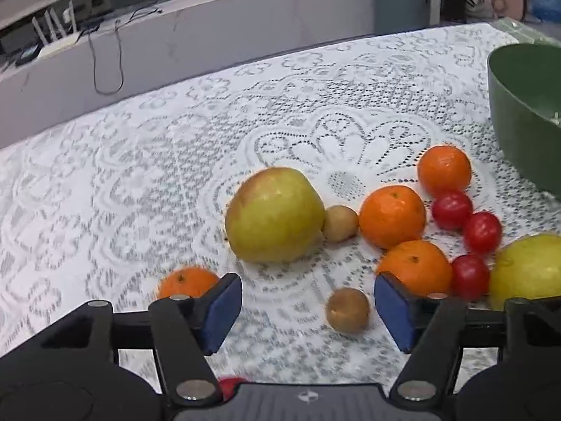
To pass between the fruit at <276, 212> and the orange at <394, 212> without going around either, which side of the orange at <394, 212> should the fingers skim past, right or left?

left

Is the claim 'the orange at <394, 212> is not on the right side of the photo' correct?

no

